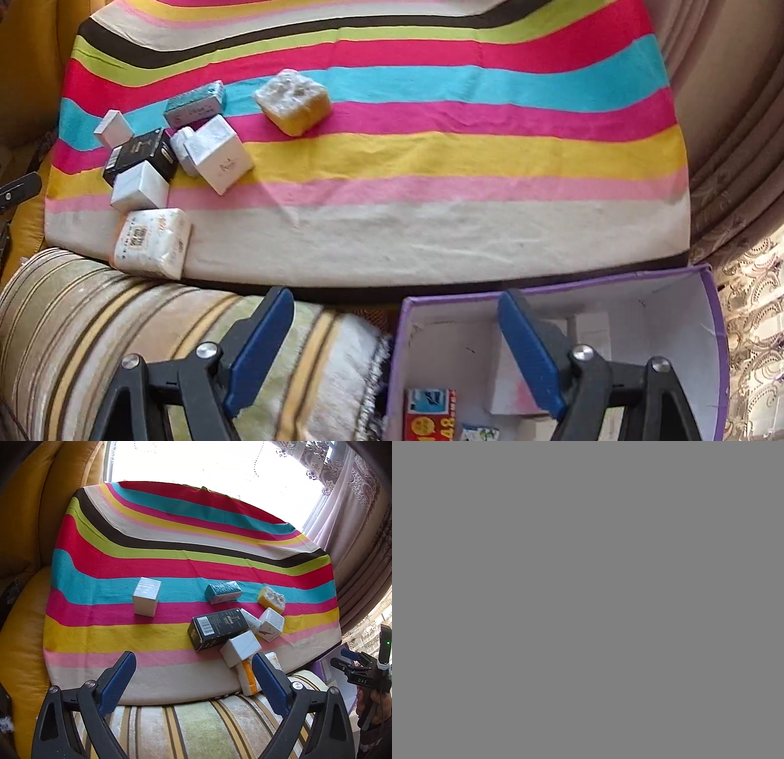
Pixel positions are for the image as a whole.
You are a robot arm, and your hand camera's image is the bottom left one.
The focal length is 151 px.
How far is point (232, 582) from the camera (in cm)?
29.2
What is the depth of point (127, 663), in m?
0.09
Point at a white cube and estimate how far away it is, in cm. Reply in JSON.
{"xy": [146, 600], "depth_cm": 20.3}
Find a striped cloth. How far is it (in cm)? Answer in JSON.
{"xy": [171, 563], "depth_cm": 32.6}
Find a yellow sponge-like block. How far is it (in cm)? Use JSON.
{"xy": [271, 598], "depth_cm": 29.3}
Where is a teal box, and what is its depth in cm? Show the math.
Pixel: (223, 592)
Endpoints: (222, 582), (225, 602)
Span in the image = √((225 - 222)² + (602 - 582)²) = 20 px
True span ≈ 3.7 cm
Distance from the camera = focal length · true span / span in the image = 151 · 3.7 / 20 = 27.9 cm
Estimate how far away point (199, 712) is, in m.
0.16
